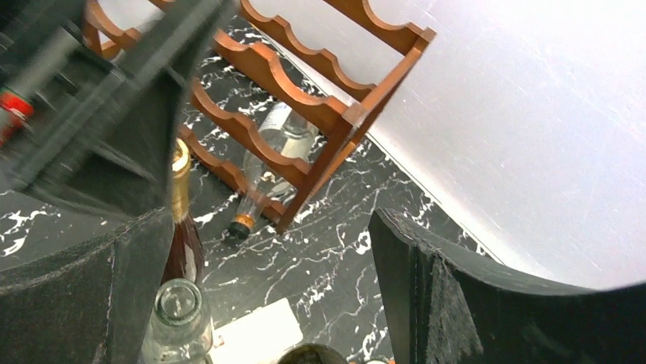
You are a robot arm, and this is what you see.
Question: From the fingertips, how far forward (along the gripper axis) is the rack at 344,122?
[A] 34.1 centimetres
[B] 17.4 centimetres
Answer: B

Question: Find: distance between gripper tips and the white label at 279,113.
[A] 44.2 centimetres
[B] 28.2 centimetres
Answer: A

Question: what's the side-to-side gap from the fingers to the rack
[A] 6.0 centimetres to the left
[B] 6.0 centimetres to the right
Answer: B

